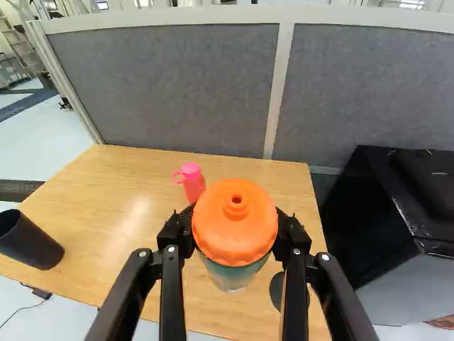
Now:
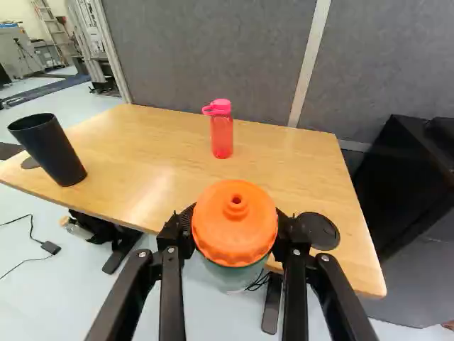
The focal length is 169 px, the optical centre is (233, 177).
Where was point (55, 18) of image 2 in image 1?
[13, 27]
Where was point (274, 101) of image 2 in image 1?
[247, 136]
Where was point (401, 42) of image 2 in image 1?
[362, 82]
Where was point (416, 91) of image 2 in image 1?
[379, 123]
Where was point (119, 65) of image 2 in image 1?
[82, 107]
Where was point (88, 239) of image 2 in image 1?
hidden
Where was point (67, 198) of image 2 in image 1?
[48, 284]
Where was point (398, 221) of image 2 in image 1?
[366, 255]
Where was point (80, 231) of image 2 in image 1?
hidden
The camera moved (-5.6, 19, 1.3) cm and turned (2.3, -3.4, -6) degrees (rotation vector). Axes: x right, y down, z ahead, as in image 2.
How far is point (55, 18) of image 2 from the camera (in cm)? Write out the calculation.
Match in image 1: (13, 27)
Lens distortion: too large to triangulate
Estimated depth ≈ 454.3 cm
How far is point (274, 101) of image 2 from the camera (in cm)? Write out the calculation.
Match in image 1: (247, 136)
Lens distortion: small
Corrected for the turn = (247, 136) rotated by (-2.3, 3.4, 6) degrees = (261, 145)
Parallax in y = 145 − 101 = 44 px
Pixels from centre = 145 − 177 = -32 px
Depth = (focal length × move down − pixels from centre × move ahead) / parallax = (169 × 19 − (-32) × 1.3) / 44 = (3211 − (-41.6)) / 44 = 3252.6 / 44 = 73.9 cm
